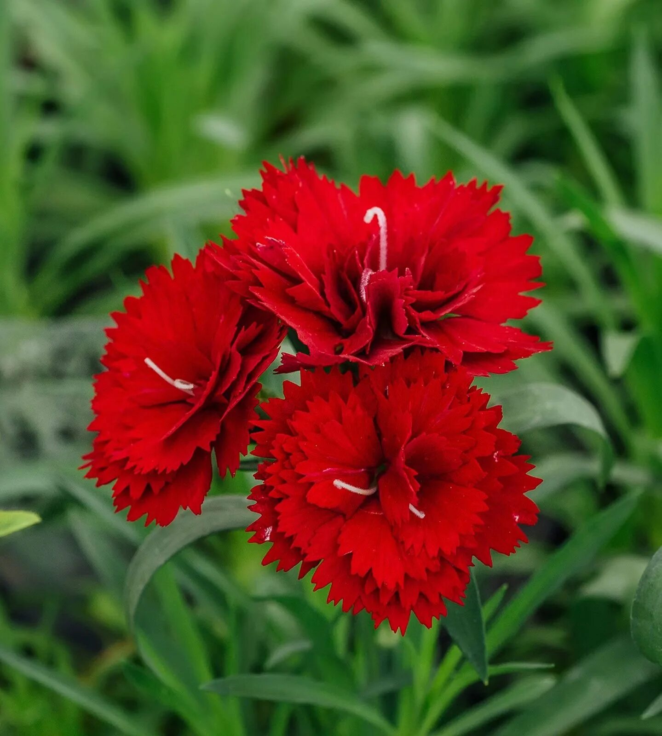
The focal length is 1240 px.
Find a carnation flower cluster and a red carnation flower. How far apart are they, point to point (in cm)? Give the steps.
Carnation flower cluster: pixel (353, 387), depth ~ 15.5 cm
Red carnation flower: pixel (386, 267), depth ~ 16.3 cm
Offset across the image ~ 1.6 cm
Depth offset = 16.3 - 15.5 = 0.8 cm
Total distance = sqrt(offset across the image**2 + depth offset**2) = sqrt(1.6**2 + 0.8**2) = 1.8 cm
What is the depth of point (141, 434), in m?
0.160
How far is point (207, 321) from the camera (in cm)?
16.6
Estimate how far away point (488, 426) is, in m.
0.154
